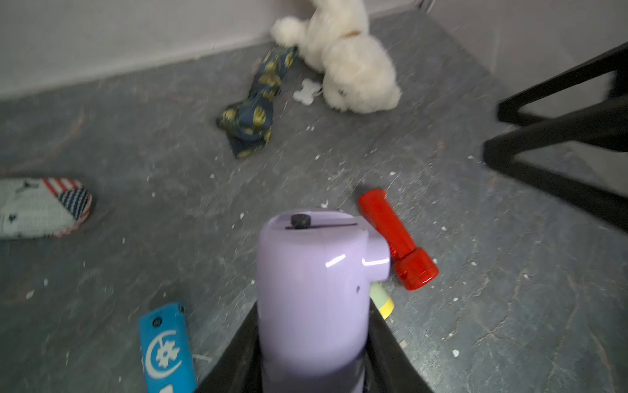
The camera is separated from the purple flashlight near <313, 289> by 6 centimeters.
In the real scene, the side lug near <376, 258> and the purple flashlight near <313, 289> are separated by 2 centimeters, point to point.
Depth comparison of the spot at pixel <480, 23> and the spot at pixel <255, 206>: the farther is the spot at pixel <480, 23>.
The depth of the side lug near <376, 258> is 7 centimeters.
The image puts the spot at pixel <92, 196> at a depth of 27 centimeters.
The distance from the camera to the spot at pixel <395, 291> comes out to 28 centimeters.
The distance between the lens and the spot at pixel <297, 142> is 35 centimeters.
